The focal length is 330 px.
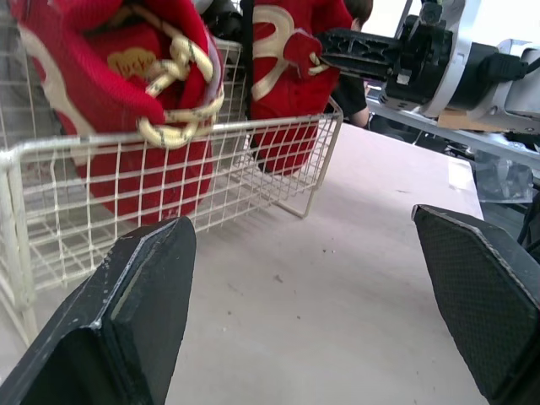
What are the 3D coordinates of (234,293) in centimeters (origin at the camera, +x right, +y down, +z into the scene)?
(-2.5, 6.4, 22.6)

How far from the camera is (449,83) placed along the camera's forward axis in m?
0.232

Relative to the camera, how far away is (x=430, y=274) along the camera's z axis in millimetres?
92

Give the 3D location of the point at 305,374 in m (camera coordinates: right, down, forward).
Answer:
(0.018, 0.095, 0.181)

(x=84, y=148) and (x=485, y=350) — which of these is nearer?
(x=485, y=350)

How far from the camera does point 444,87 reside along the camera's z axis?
234 mm

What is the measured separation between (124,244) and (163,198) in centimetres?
13.3

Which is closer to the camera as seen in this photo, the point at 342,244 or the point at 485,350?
the point at 485,350

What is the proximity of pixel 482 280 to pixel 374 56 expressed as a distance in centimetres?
21.4

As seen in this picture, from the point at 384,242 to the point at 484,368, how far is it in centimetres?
26.7

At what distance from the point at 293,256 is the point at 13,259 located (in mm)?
189

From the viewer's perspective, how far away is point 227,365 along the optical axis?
0.176 metres

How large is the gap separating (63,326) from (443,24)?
0.883ft

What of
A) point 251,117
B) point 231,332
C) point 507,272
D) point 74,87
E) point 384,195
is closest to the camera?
point 507,272

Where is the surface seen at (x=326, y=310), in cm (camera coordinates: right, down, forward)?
(3.7, 7.6, 22.9)

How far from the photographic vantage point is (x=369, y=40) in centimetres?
24.2

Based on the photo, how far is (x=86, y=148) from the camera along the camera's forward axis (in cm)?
14.6

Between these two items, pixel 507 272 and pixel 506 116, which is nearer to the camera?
pixel 507 272

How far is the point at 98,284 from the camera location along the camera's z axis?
0.062 metres

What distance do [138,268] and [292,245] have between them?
0.233 m

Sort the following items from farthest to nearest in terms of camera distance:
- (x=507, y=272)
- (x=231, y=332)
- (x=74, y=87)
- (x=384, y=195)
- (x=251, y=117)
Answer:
(x=384, y=195)
(x=251, y=117)
(x=231, y=332)
(x=74, y=87)
(x=507, y=272)

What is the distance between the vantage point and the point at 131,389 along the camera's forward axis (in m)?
0.060

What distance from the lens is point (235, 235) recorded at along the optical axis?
0.289 meters
